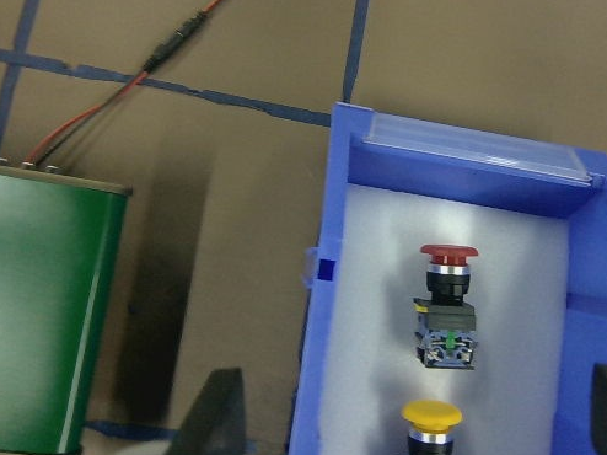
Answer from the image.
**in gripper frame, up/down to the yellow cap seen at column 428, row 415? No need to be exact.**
Down by 12 centimeters

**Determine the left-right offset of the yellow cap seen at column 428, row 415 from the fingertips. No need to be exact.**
Right by 2 centimeters

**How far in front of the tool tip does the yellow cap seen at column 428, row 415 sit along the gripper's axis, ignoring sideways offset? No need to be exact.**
19 centimeters

